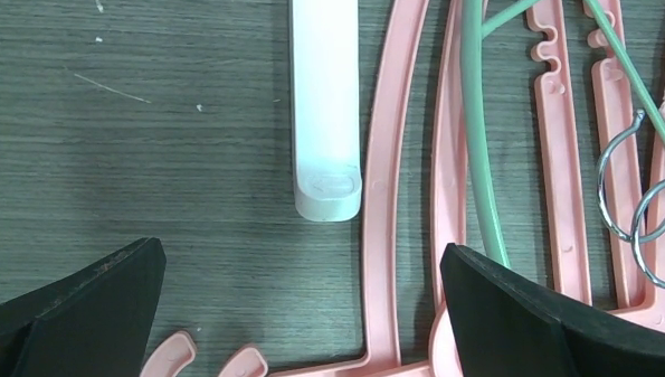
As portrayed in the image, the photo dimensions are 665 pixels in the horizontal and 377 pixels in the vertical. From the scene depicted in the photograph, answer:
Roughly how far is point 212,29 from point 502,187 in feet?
0.525

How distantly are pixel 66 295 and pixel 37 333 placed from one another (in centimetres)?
1.5

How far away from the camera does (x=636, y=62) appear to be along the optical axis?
0.249 meters

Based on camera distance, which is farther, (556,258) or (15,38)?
(556,258)

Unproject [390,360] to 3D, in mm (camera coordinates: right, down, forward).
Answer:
(28, 84, 234)

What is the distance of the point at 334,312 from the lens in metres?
0.239

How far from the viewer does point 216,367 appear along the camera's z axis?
233mm

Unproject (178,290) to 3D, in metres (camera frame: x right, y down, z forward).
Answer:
(-0.075, 0.049, 0.229)

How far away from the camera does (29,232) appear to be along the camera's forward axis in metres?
0.219

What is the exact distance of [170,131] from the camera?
224 millimetres

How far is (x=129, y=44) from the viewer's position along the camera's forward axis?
0.719 ft

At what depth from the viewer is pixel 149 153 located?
0.733ft

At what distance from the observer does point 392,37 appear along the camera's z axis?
0.231 meters

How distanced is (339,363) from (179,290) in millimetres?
86

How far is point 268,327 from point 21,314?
0.525ft

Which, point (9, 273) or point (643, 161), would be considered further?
point (643, 161)

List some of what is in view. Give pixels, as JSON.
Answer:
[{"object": "grey-green hanger", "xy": [477, 149]}]

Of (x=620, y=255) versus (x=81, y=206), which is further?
(x=620, y=255)
